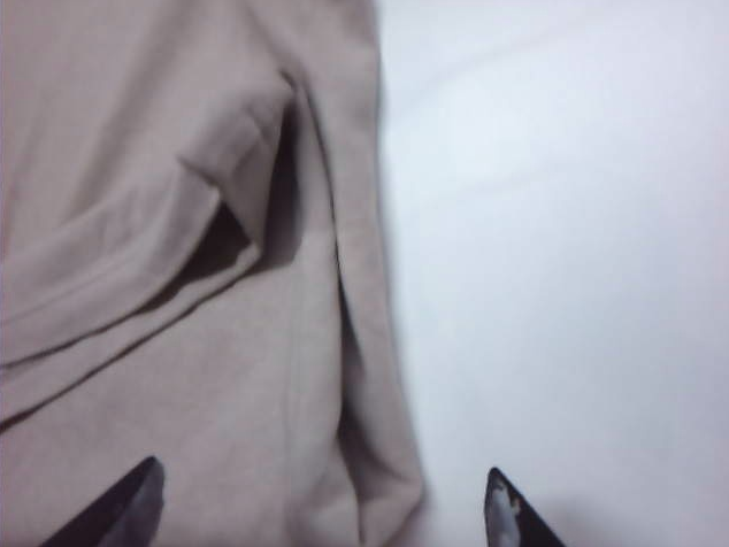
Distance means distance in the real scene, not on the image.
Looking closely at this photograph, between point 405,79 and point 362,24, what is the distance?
0.022 meters

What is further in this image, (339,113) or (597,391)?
(339,113)

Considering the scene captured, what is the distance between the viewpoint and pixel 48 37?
0.262 meters

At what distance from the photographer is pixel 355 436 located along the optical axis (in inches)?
5.57

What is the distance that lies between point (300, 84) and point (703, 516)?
0.144 metres

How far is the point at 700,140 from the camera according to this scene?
104 mm

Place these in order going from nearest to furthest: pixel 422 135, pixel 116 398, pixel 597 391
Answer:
1. pixel 597 391
2. pixel 422 135
3. pixel 116 398

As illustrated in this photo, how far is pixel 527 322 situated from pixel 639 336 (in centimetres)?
2.3

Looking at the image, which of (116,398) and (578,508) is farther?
(116,398)

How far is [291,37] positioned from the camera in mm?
159

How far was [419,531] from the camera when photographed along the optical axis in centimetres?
13.3

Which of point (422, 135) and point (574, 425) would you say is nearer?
point (574, 425)

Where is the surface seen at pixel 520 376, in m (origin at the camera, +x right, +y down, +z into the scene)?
(0.036, 0.024, 0.121)

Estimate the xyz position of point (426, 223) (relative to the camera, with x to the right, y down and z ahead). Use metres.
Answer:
(0.016, -0.013, 0.136)

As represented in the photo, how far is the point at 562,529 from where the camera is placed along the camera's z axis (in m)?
0.114

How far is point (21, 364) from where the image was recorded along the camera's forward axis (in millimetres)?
259

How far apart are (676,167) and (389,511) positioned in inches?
4.11

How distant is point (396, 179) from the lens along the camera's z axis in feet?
0.465

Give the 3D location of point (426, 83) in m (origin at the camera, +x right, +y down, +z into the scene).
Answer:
(0.016, -0.050, 0.138)

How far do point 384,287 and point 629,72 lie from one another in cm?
7.5

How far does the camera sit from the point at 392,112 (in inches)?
5.64

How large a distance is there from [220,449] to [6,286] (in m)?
0.177

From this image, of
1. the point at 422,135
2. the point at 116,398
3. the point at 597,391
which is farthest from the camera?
the point at 116,398
